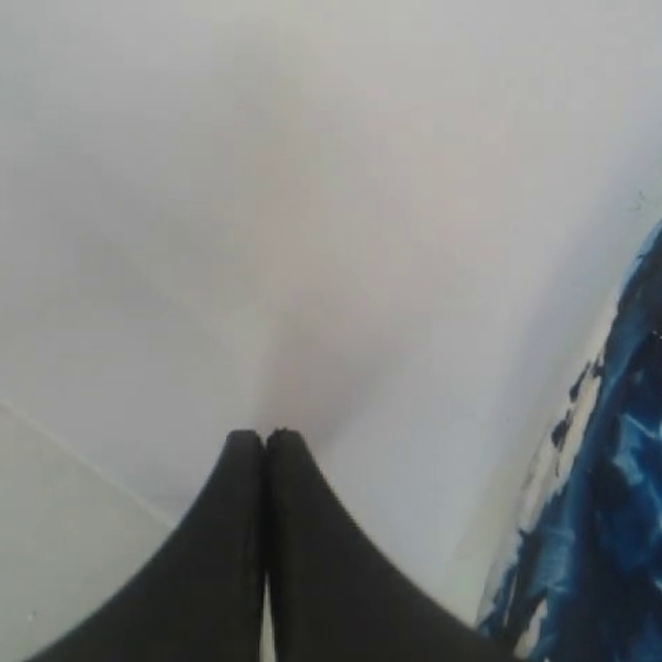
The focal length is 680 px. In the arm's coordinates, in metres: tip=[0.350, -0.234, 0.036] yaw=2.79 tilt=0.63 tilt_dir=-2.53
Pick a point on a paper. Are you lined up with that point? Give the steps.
Paper: pixel (228, 207)
Spot straight below the gripper: (238, 474)
Error right in the image: about -0.002 m
Error up in the image: about 0.052 m
Image right, in the arm's axes = (cos(yaw), sin(yaw)) = (cos(2.79), sin(2.79)) = (-0.939, 0.344)
Image up, in the arm's axes = (-sin(yaw), cos(yaw)) = (-0.344, -0.939)
Move = error right * image right + error up * image up = -0.002 * (-0.939, 0.344) + 0.052 * (-0.344, -0.939) = (-0.016, -0.050) m
New position = tip + move = (0.350, -0.234) + (-0.016, -0.050) = (0.334, -0.284) m
Length of the move = sqrt((-0.016)^2 + (-0.050)^2) = 0.052 m
Lined up (within 0.02 m)? 0.052 >= 0.02, so no
